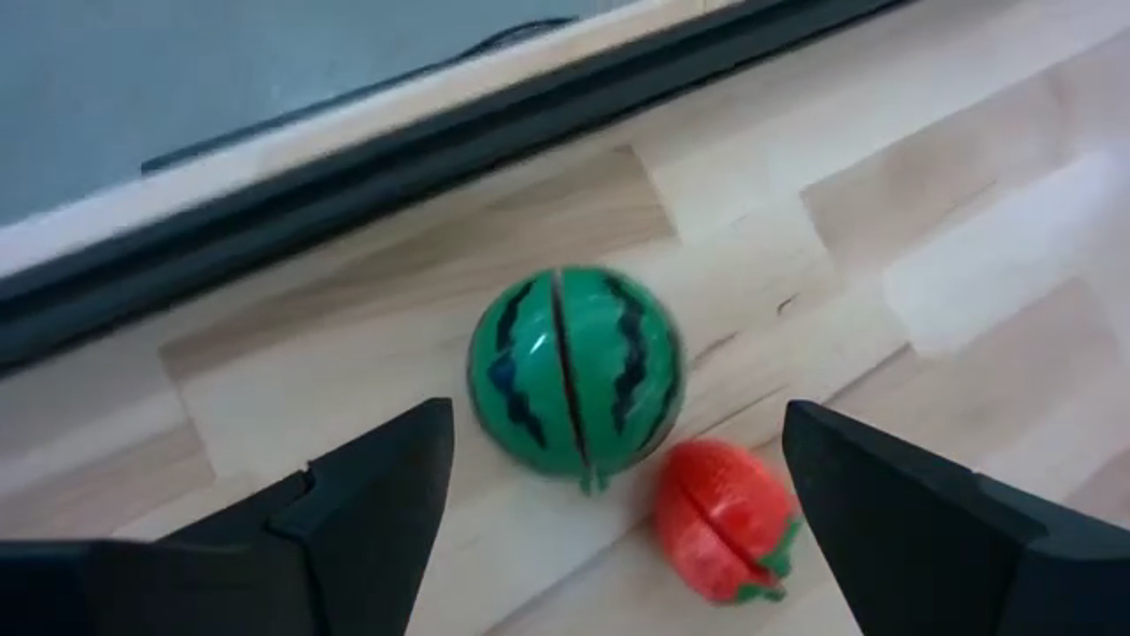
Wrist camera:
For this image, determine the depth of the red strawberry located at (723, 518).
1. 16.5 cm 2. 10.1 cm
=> 1. 16.5 cm
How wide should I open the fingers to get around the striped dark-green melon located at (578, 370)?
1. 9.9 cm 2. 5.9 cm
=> 2. 5.9 cm
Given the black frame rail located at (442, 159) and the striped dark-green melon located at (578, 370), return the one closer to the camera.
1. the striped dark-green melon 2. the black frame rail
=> 1. the striped dark-green melon
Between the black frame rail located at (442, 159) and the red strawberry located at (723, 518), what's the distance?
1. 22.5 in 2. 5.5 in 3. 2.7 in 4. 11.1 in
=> 2. 5.5 in
